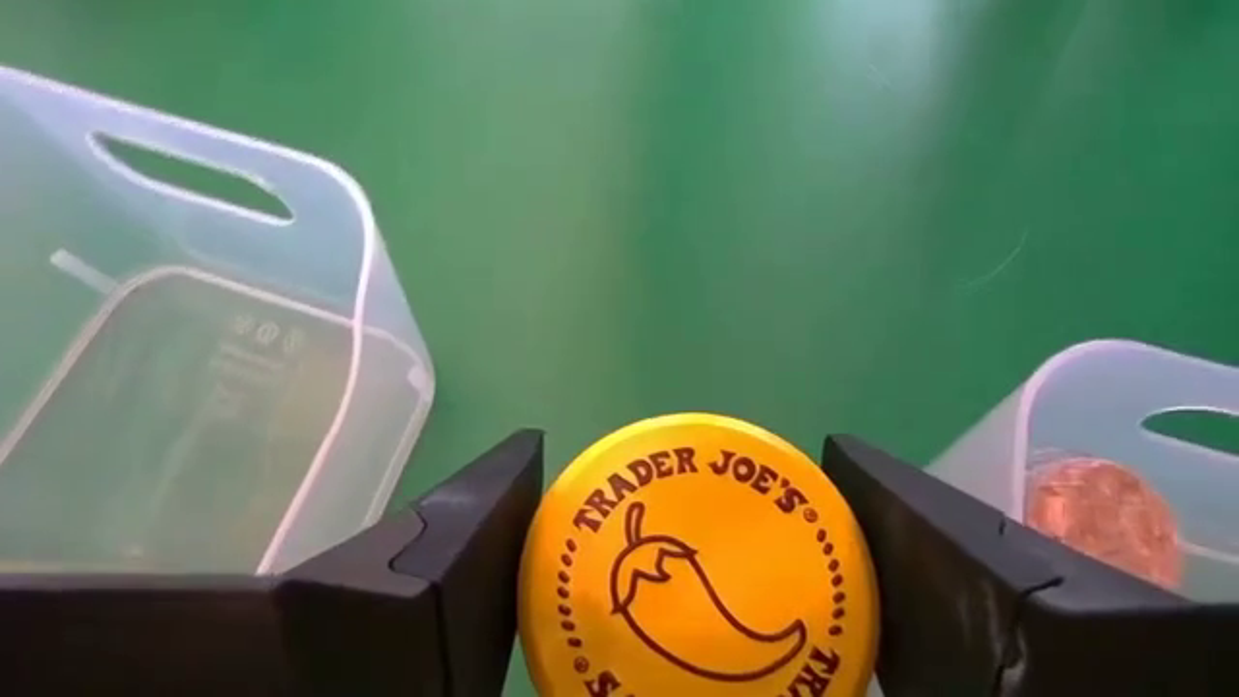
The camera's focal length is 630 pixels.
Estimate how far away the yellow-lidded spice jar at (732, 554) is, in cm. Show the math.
Actual span ≈ 4.3 cm
Edges: (523, 554), (866, 554)
Apparent span = 866 − 523 = 343 px
Depth = focal length × actual span / apparent span = 630 × 4.3 / 343 = 7.9 cm
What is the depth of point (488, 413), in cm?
20.0
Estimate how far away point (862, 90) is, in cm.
25.4
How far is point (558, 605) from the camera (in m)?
0.076
